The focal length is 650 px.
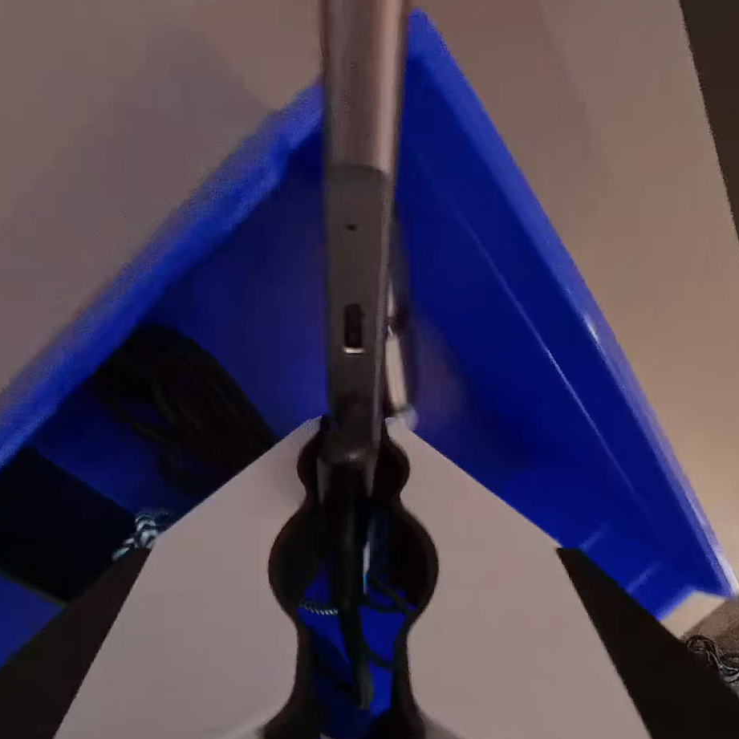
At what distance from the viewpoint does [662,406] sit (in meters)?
0.32

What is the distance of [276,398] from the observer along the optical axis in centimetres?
24.7

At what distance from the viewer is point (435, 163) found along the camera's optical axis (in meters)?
0.16

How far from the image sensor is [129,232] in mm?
213

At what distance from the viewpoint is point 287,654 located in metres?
0.07

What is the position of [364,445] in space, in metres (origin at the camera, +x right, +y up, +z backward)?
(-0.001, -0.013, -0.103)

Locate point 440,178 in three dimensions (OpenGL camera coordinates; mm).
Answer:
(16, 42, -161)

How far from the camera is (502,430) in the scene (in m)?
0.28

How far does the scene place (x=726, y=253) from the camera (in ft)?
0.99

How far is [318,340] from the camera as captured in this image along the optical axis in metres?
0.25

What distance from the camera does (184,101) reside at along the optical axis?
0.684ft
